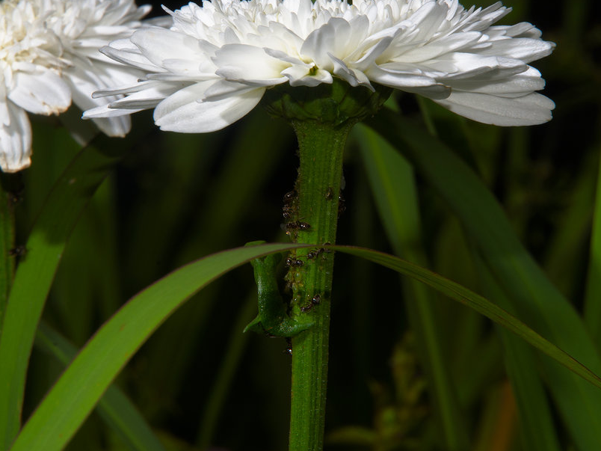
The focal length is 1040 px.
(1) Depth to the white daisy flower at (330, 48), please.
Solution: 144 millimetres
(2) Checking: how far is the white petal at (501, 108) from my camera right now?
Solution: 159 millimetres
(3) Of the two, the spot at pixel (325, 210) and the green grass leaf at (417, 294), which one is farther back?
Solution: The green grass leaf at (417, 294)
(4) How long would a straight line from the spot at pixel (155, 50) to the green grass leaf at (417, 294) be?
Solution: 100 millimetres
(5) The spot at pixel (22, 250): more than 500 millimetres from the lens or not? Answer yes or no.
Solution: No
